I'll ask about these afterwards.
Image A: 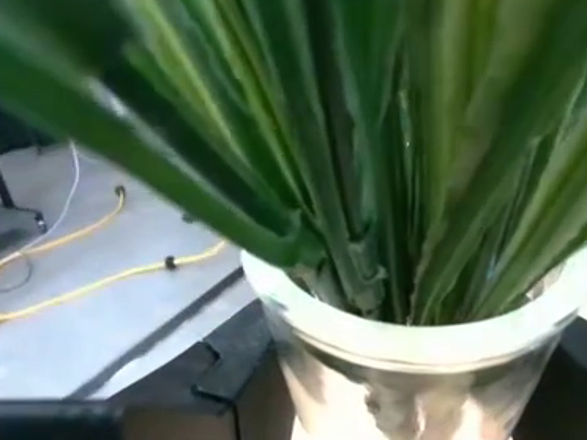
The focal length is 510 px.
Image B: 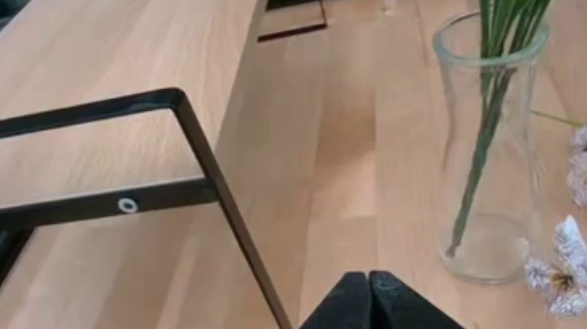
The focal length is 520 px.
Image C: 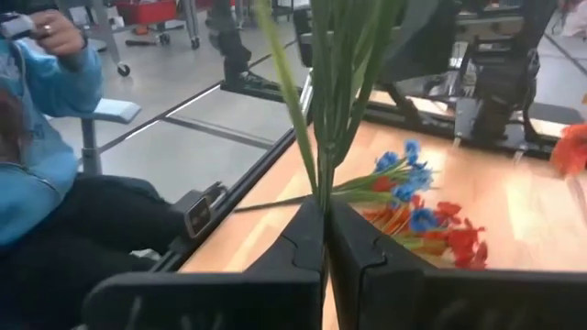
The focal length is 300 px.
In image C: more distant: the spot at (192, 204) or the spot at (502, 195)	the spot at (502, 195)
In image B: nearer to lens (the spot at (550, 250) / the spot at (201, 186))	the spot at (201, 186)
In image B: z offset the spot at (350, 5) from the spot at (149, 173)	40.6 cm
